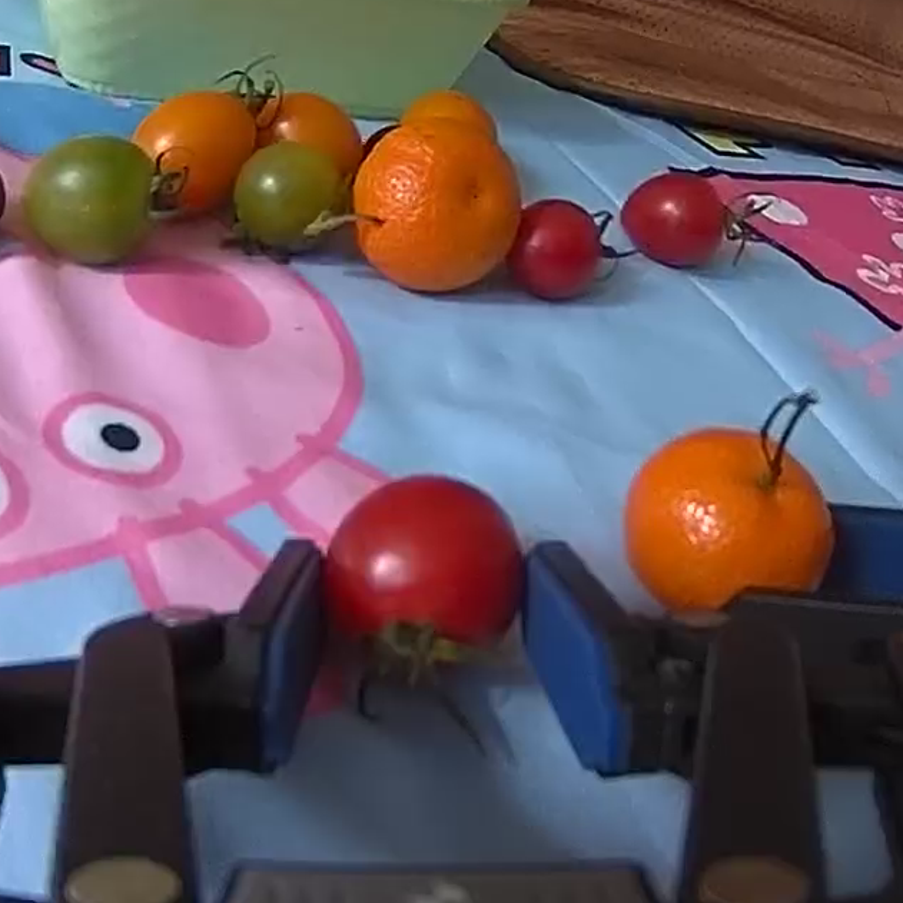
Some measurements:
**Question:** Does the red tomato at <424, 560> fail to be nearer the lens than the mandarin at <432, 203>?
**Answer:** No

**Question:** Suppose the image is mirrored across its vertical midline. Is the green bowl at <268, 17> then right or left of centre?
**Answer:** Right

